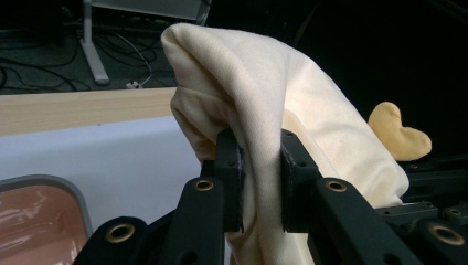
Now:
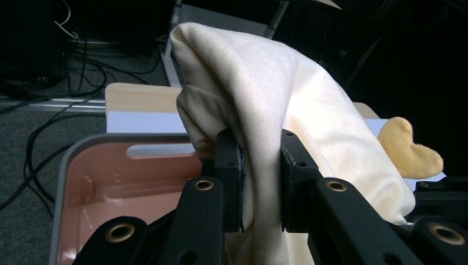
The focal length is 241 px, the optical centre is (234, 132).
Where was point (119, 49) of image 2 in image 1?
[23, 38]
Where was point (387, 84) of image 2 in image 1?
[326, 56]
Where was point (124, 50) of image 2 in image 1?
[29, 39]
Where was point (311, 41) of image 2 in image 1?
[253, 15]
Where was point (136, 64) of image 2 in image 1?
[48, 55]
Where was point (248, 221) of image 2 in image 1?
moved
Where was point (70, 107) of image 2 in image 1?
out of view
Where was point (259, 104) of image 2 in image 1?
moved
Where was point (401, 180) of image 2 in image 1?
moved
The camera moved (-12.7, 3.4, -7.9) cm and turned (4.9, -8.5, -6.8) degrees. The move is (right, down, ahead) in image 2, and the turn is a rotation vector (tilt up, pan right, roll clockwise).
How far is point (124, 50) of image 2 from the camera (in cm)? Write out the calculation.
In image 1: (29, 39)
Lens distortion: small
Without the rotation = (29, 39) rotated by (-4.9, 8.5, 6.8) degrees = (98, 51)
Disparity in x = 98 - 124 = -26 px
Pixels from centre = 98 - 234 = -136 px
Depth = (focal length × move right - pixels from centre × move ahead) / disparity = (241 × (-12.7) - (-136) × (-7.9)) / (-26) = (-3060.7 - 1074.4) / (-26) = -4135.1 / (-26) = 159.0 cm
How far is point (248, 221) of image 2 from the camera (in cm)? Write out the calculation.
In image 1: it moved, so can't triangulate
Depth by eye ≈ 9.2 cm
